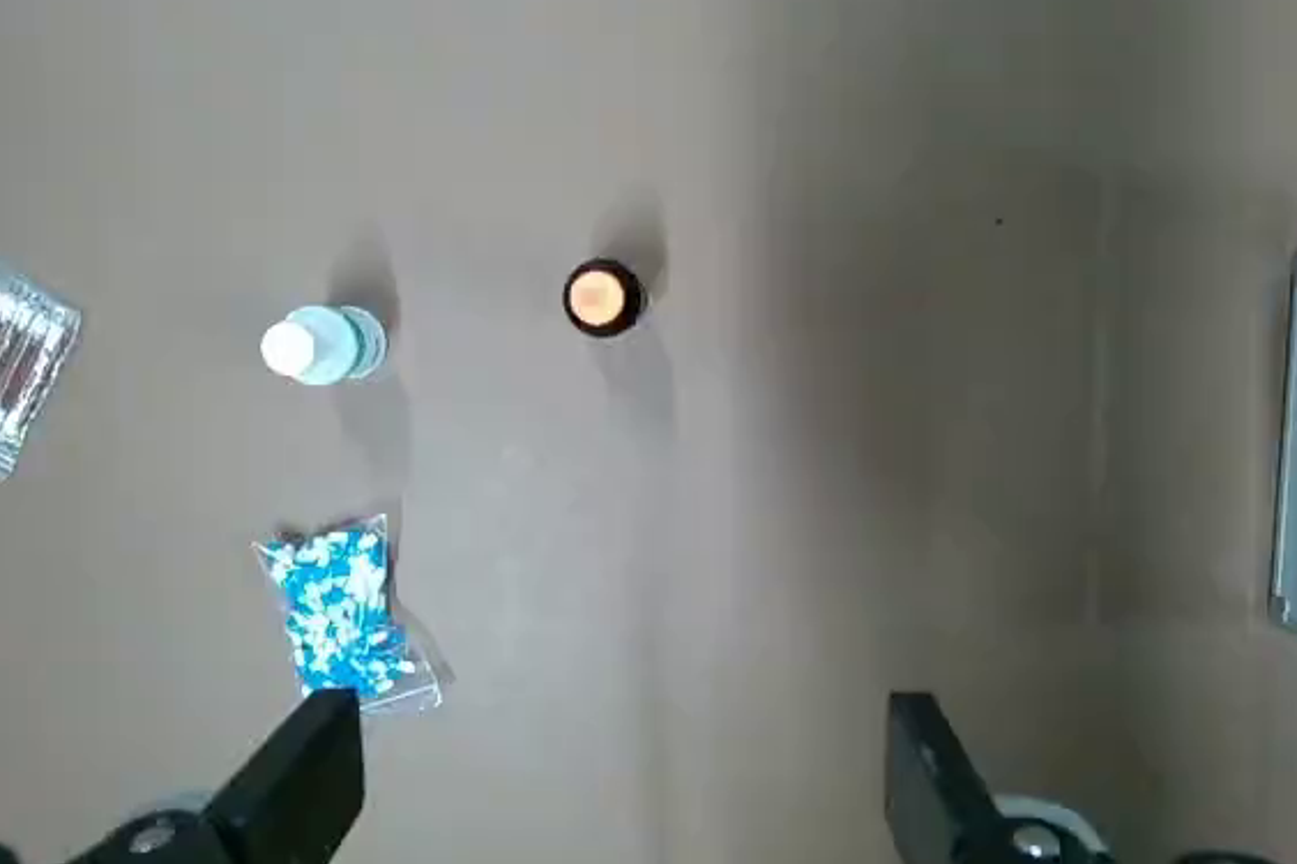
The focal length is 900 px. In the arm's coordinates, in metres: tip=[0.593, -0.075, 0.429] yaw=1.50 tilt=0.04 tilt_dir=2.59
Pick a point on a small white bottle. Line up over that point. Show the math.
Small white bottle: at (321, 346)
Going straight down, the gripper lands at: (662, 435)
Error right in the picture ≈ -0.188 m
Error up in the picture ≈ 0.059 m
Picture right, in the arm's axes = (cos(yaw), sin(yaw)) = (cos(1.50), sin(1.50)) = (0.071, 0.997)
Picture up, in the arm's axes = (-sin(yaw), cos(yaw)) = (-0.997, 0.071)
Move = error right × picture right + error up × picture up = -0.188 × (0.071, 0.997) + 0.059 × (-0.997, 0.071) = (-0.072, -0.183) m
Target = tip + move = (0.593, -0.075) + (-0.072, -0.183) = (0.521, -0.258) m
Length of the move = √((-0.072)² + (-0.183)²) = 0.197 m
Already lined up (within 0.02 m)? 0.197 ≥ 0.02, so no
